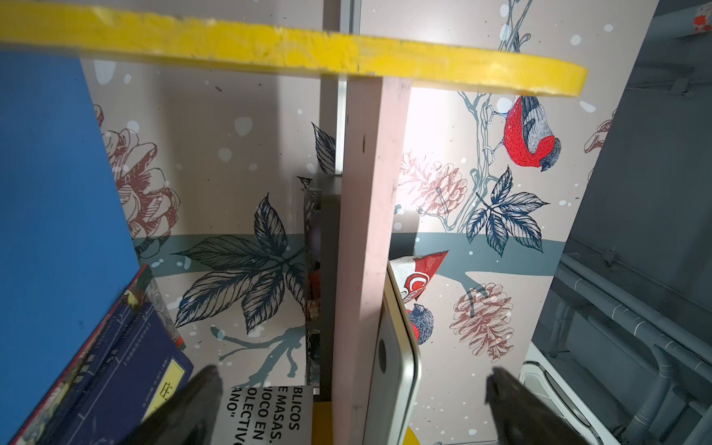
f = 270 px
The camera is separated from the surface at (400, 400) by 5.1 inches.
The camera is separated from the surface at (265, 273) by 23.9 inches.
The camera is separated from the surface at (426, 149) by 20.7 inches.
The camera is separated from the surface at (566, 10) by 17.6 inches.
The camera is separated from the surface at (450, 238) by 23.6 inches.
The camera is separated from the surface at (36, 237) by 8.8 inches.
